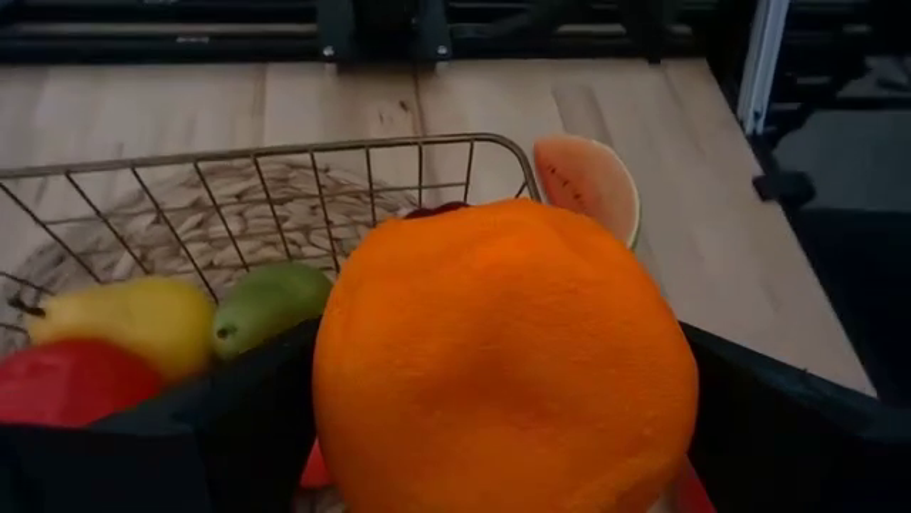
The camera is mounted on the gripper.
Query: After turning this image a quarter turn clockwise, is the yellow fruit at (116, 321) below or above the orange at (497, 355)?
Result: above
Query: Were the yellow fruit at (116, 321) swapped with the orange at (497, 355), would the yellow fruit at (116, 321) move toward the left side of the frame?
Result: no
Query: If the two objects were slid sideways until they lined up along the camera's line of sight, which would block the other from view, the orange at (497, 355) or the yellow fruit at (116, 321)?
Result: the orange
